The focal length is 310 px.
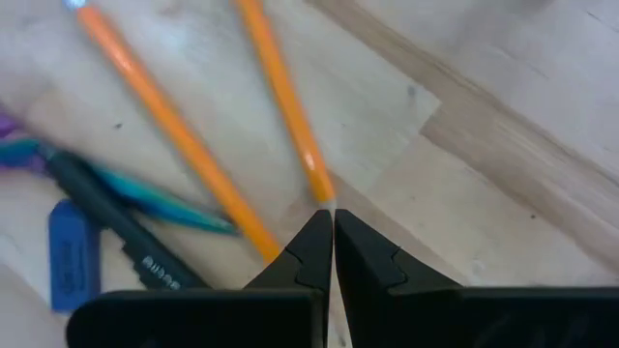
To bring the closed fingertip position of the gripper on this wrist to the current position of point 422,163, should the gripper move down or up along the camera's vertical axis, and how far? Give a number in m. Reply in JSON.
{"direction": "up", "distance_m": 0.022}

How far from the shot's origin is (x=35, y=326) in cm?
15.2

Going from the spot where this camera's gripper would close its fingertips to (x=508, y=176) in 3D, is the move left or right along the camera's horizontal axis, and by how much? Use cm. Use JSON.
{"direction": "right", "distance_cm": 5.7}

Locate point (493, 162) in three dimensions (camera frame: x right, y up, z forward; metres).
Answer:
(0.063, 0.004, 0.106)

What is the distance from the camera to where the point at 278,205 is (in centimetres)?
12.3

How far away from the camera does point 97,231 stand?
13.8 cm

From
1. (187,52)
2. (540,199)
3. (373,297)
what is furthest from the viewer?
(187,52)

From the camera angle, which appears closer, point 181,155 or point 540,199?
point 540,199

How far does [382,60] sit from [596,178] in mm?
79

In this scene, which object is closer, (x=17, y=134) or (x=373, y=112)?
(x=373, y=112)

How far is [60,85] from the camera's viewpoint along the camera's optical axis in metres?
0.139

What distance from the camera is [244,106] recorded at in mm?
123

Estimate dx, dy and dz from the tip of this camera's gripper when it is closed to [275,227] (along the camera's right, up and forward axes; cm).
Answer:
(-2.4, -0.2, 1.5)

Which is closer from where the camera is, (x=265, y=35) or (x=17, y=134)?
(x=265, y=35)

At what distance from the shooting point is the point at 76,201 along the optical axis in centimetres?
12.5

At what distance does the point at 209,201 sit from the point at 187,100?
0.042 metres

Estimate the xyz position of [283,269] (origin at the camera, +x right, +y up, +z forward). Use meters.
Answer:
(-0.005, -0.020, 0.066)

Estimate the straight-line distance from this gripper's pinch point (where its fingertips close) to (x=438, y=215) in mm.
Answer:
36

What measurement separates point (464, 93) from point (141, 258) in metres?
0.134

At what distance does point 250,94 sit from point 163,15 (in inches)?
1.93

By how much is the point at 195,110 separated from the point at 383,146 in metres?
0.075

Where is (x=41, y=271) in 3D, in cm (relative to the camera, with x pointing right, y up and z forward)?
(-12.7, -4.6, 14.9)

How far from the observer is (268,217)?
0.407ft

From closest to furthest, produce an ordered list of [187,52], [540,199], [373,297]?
[373,297] < [540,199] < [187,52]

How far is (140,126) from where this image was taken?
13.2cm

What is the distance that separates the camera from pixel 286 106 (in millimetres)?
117

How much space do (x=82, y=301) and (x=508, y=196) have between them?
175 millimetres
